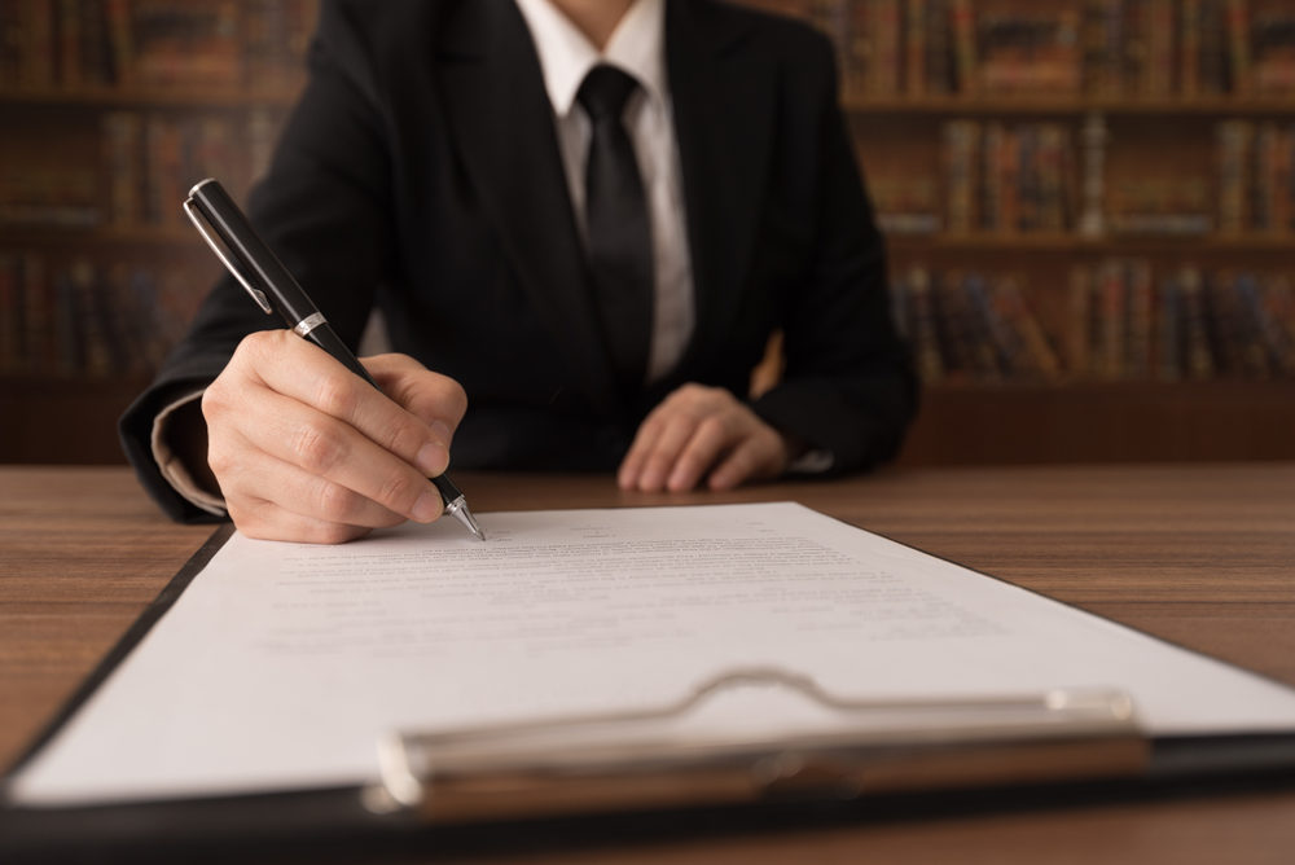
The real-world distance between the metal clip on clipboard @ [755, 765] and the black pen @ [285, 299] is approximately 8.7 in.
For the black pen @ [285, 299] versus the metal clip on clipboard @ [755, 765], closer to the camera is the metal clip on clipboard.
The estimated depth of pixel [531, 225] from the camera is 24.5 in.
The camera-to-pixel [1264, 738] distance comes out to 10.6 in.
